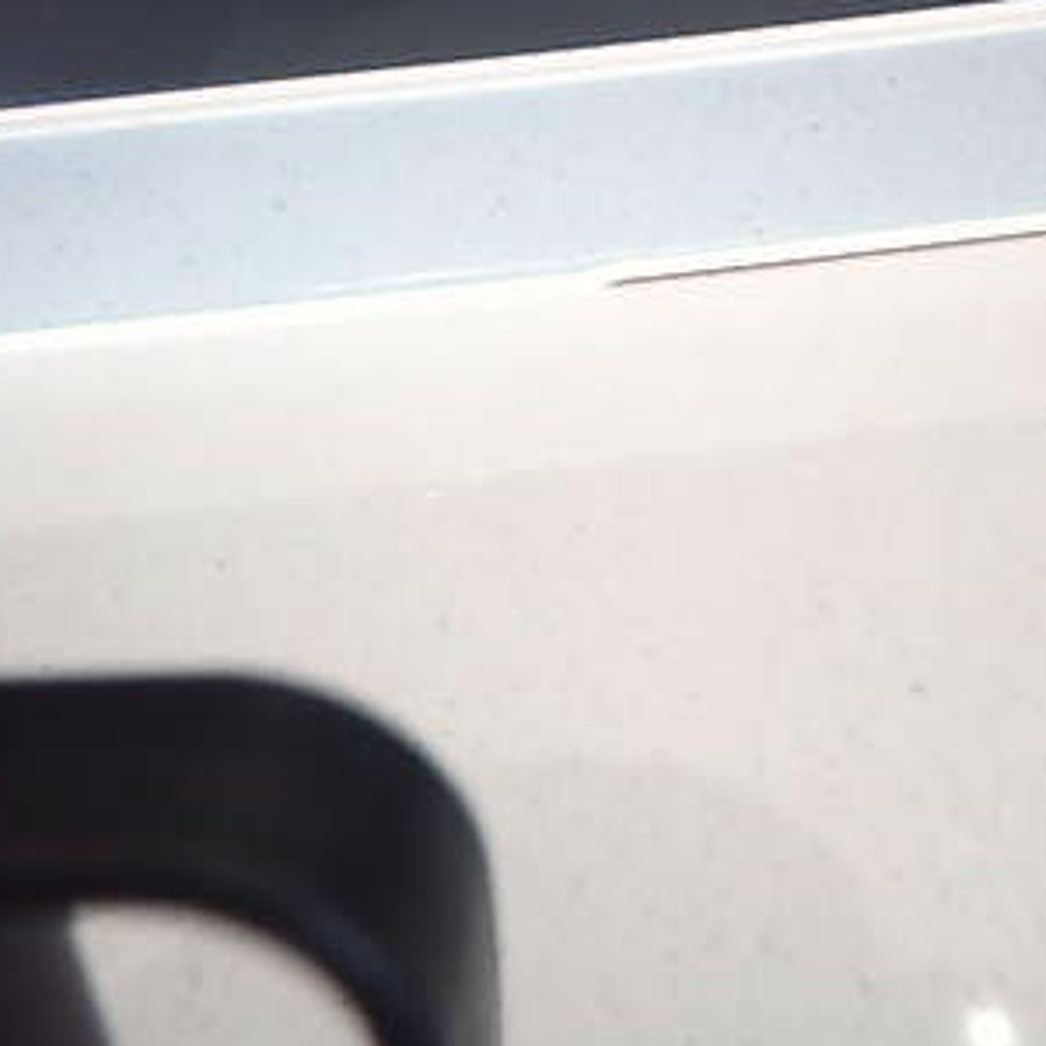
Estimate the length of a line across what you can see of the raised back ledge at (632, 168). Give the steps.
Real size ≈ 5.1 cm
Opposite edges: (619, 47), (642, 255)
Size in the image = √((642 − 619)² + (255 − 47)²) = 209 px
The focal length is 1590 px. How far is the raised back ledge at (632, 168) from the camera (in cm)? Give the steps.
Distance from the camera = focal length × real size ÷ size in the image = 1590 × 5.1 ÷ 209 = 38.8 cm
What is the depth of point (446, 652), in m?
0.272
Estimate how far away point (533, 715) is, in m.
0.255
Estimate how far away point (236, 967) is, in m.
0.211
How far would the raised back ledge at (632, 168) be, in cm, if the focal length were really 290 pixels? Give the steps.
Distance from the camera = focal length × real size ÷ size in the image = 290 × 5.1 ÷ 209 = 7.1 cm
